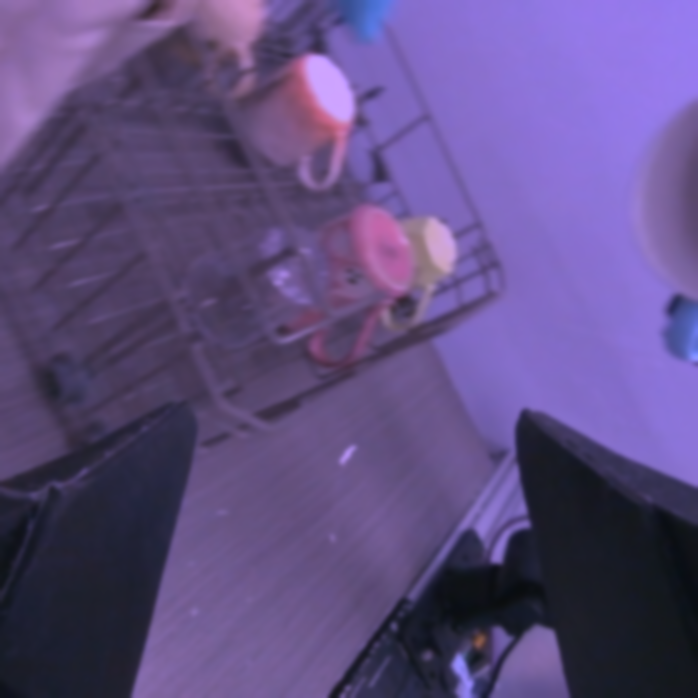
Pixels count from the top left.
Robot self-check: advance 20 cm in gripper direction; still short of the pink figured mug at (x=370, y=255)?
yes

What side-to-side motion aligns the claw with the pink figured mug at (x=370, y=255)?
0.8 cm to the right

